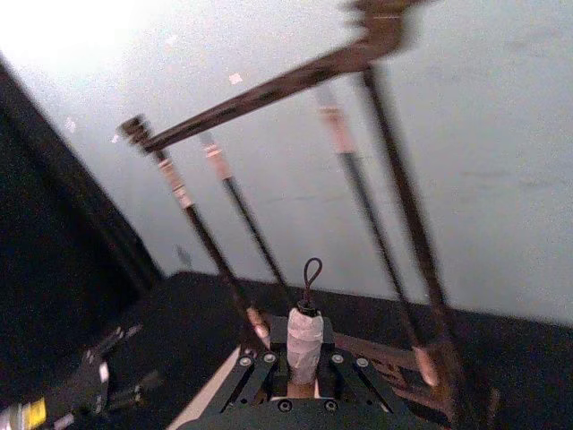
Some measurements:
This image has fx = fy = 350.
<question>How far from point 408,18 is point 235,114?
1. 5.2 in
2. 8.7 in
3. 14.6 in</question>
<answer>1.</answer>
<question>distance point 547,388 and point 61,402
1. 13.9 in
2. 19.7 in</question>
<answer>2.</answer>
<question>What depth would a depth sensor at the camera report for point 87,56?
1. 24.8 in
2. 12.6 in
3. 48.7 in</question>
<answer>1.</answer>
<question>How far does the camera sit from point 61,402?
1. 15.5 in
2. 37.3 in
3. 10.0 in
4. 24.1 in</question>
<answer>1.</answer>
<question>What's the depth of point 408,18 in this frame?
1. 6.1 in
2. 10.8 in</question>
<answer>1.</answer>
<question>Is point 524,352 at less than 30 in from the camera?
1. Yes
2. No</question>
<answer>1.</answer>
